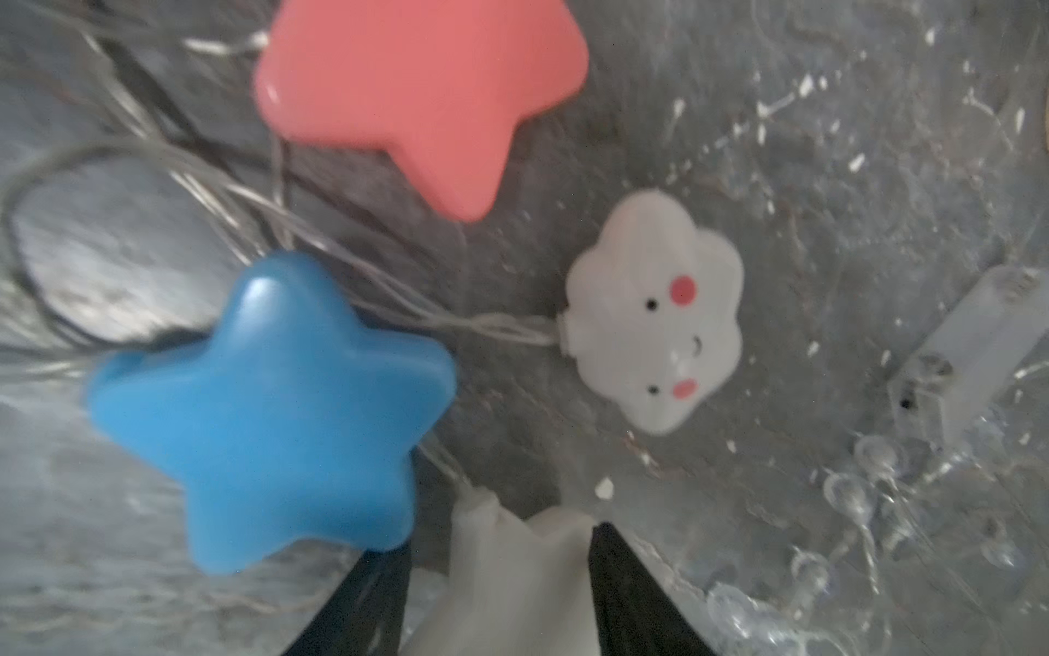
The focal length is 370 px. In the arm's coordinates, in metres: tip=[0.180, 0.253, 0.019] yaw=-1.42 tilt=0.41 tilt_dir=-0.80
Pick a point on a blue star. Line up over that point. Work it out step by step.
Blue star: at (282, 415)
Spot straight below the gripper: (494, 507)
Error right in the picture: about -0.045 m
Error up in the picture: about 0.042 m
Picture right, in the arm's axes = (cos(yaw), sin(yaw)) = (cos(-1.42), sin(-1.42)) = (0.150, -0.989)
Picture up, in the arm's axes = (-sin(yaw), cos(yaw)) = (0.989, 0.150)
Move = error right * picture right + error up * picture up = -0.045 * (0.150, -0.989) + 0.042 * (0.989, 0.150) = (0.035, 0.051) m
New position = tip + move = (0.180, 0.253) + (0.035, 0.051) = (0.215, 0.304) m
Distance to move = sqrt(0.035^2 + 0.051^2) = 0.062 m
Lined up before the move (within 0.02 m)? 0.062 >= 0.02, so no
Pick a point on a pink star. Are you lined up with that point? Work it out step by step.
Pink star: at (420, 80)
Spot straight below the gripper: (494, 507)
Error right in the picture: about -0.019 m
Error up in the picture: about 0.093 m
Picture right, in the arm's axes = (cos(yaw), sin(yaw)) = (cos(-1.42), sin(-1.42)) = (0.150, -0.989)
Picture up, in the arm's axes = (-sin(yaw), cos(yaw)) = (0.989, 0.150)
Move = error right * picture right + error up * picture up = -0.019 * (0.150, -0.989) + 0.093 * (0.989, 0.150) = (0.089, 0.033) m
New position = tip + move = (0.180, 0.253) + (0.089, 0.033) = (0.269, 0.286) m
Distance to move = sqrt(0.089^2 + 0.033^2) = 0.095 m
Lined up (within 0.02 m)? 0.095 >= 0.02, so no
